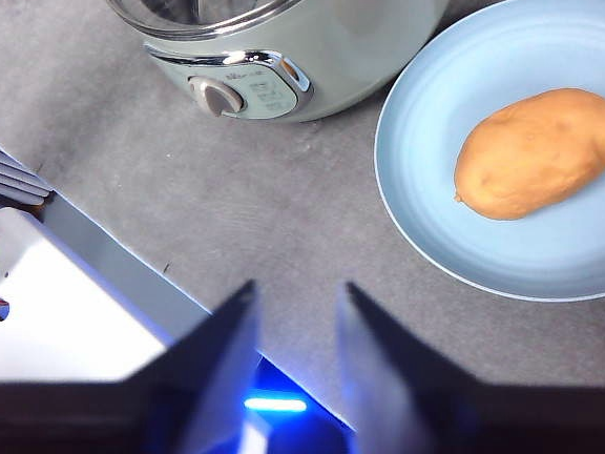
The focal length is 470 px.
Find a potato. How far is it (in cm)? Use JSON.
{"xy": [527, 157], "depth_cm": 25.7}
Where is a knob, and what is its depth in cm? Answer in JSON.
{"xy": [214, 97], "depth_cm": 31.8}
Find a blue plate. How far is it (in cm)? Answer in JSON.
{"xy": [525, 46], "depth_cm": 32.8}
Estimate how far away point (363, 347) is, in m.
0.10
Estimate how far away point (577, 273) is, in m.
0.28
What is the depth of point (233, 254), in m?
0.39
